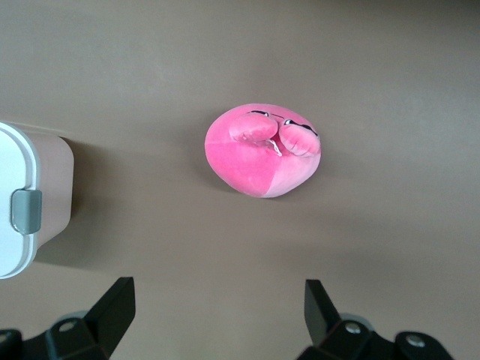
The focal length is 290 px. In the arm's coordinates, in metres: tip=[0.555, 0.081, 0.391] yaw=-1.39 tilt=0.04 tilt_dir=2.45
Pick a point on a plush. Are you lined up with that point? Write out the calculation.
Plush: at (262, 148)
Where the gripper would land: (241, 183)
Offset right in the picture: about 0.033 m
Offset up in the picture: about 0.070 m
Picture right, in the arm's axes = (cos(yaw), sin(yaw)) = (cos(-1.39), sin(-1.39)) = (0.180, -0.984)
Picture up, in the arm's axes = (-sin(yaw), cos(yaw)) = (0.984, 0.180)
Move = offset right * picture right + offset up * picture up = 0.033 * (0.180, -0.984) + 0.070 * (0.984, 0.180) = (0.075, -0.020) m
New position = tip + move = (0.555, 0.081) + (0.075, -0.020) = (0.630, 0.061) m
Length of the move = sqrt(0.075^2 + (-0.020)^2) = 0.078 m
Lined up (within 0.02 m)? 0.078 >= 0.02, so no
